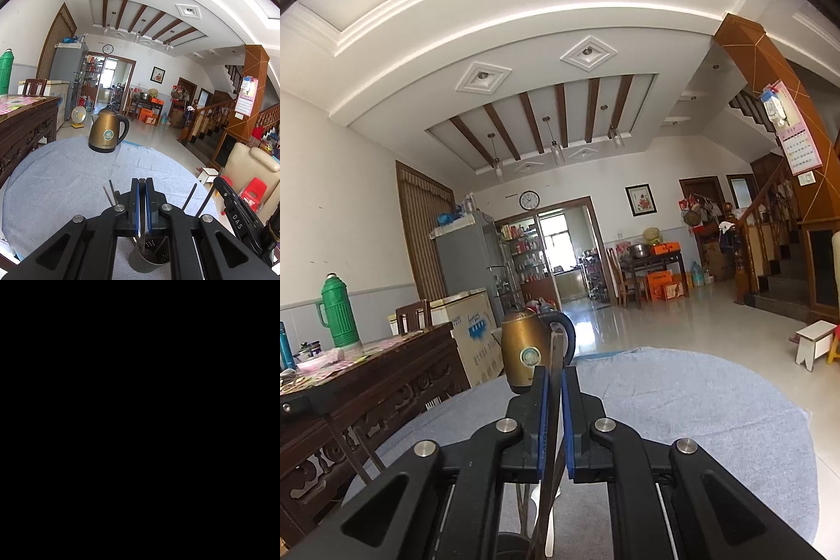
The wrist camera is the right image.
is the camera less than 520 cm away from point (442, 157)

yes

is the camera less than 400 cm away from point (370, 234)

yes

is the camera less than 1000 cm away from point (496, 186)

yes

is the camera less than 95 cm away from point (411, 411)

yes

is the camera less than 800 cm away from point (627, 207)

yes

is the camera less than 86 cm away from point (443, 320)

no

